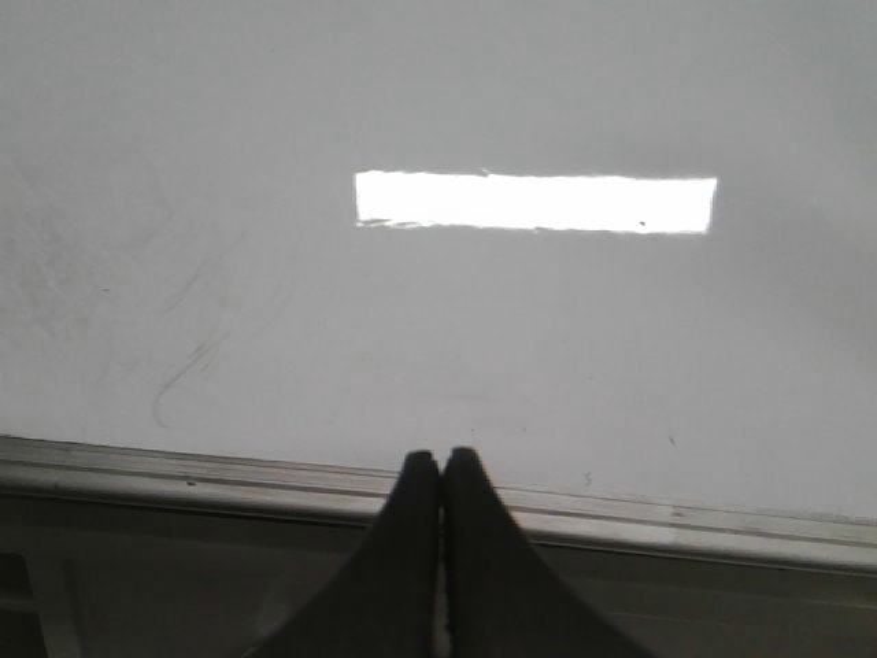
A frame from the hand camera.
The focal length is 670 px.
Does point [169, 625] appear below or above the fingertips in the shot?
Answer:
below
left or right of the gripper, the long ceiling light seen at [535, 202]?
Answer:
right
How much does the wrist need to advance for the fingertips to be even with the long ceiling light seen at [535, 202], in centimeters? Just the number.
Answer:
21.0
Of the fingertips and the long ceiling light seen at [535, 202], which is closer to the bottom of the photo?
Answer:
the fingertips
